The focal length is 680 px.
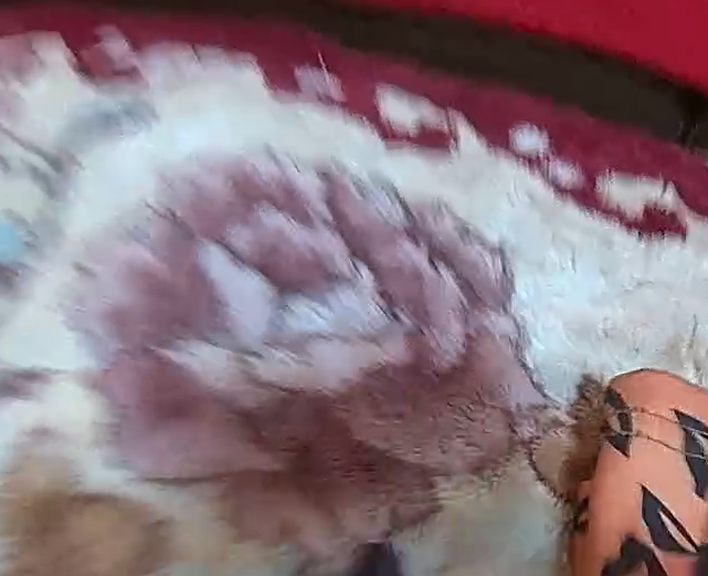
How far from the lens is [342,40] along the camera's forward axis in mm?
320

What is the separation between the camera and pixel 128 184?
0.214 meters

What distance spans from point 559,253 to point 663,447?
0.090 metres

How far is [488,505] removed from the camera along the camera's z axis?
0.161 meters

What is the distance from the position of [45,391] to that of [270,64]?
0.556 feet

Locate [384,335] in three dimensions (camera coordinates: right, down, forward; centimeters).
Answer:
(0.9, 1.3, 19.0)

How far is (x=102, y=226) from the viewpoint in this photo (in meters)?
0.200

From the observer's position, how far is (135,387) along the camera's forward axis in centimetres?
16.6

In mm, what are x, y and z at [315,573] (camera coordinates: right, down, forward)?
(-11, 64, 145)

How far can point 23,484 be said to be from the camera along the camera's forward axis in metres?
0.149

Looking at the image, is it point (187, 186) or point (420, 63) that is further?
point (420, 63)

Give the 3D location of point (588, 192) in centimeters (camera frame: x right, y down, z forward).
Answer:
(8.8, -3.8, 24.7)

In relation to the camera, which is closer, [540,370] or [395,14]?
[540,370]

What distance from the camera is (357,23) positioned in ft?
1.053

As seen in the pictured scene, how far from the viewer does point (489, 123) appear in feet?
0.897

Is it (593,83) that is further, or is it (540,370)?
(593,83)

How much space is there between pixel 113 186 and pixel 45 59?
128mm

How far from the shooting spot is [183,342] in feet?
0.580

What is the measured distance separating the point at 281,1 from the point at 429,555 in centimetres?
27.4

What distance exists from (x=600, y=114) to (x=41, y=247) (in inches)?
10.34

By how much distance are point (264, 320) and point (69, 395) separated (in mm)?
58

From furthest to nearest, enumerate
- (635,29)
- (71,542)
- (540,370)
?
(635,29)
(540,370)
(71,542)

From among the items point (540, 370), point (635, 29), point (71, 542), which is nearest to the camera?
point (71, 542)
